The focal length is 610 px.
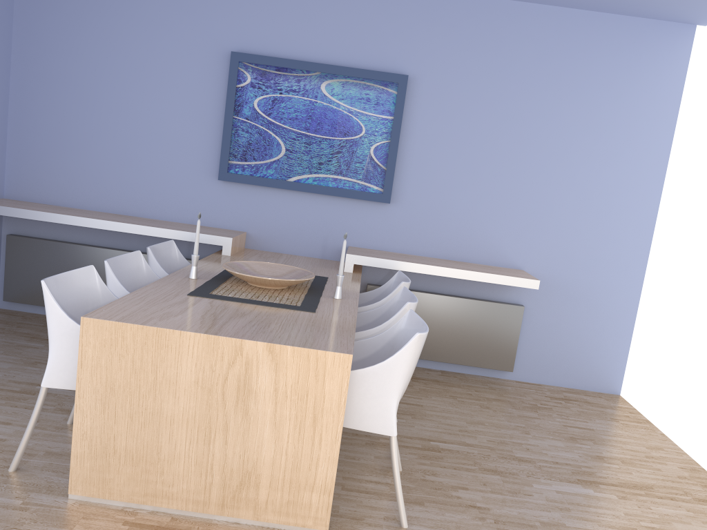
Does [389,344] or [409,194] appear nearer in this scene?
[389,344]

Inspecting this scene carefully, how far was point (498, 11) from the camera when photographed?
4.26 meters

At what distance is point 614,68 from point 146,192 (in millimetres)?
3467

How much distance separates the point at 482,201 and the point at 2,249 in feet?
11.8

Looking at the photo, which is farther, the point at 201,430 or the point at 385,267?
the point at 385,267

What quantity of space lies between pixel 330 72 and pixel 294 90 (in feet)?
0.92

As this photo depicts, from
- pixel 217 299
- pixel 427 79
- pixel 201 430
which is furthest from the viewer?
pixel 427 79

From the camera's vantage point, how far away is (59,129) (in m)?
4.46

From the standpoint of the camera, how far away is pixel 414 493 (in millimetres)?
2739

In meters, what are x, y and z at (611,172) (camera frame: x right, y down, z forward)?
(1.85, -0.66, 4.39)

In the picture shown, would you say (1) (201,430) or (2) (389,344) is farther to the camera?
(2) (389,344)

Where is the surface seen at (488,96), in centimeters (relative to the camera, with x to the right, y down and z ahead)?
(96, -119, 434)

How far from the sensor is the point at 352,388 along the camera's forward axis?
240 cm

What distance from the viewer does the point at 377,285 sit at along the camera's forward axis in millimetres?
4510

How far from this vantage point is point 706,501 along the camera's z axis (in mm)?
3052

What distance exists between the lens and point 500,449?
10.9ft

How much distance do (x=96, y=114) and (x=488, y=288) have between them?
3.14m

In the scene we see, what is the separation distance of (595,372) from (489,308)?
0.96 meters

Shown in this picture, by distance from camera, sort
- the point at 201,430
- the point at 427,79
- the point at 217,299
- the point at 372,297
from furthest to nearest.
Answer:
the point at 427,79, the point at 372,297, the point at 217,299, the point at 201,430

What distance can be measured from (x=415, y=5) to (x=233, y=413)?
3219 millimetres

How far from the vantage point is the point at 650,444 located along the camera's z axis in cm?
370

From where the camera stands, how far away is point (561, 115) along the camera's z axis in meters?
4.35

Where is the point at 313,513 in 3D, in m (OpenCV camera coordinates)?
(-0.15, 0.94, 2.32)
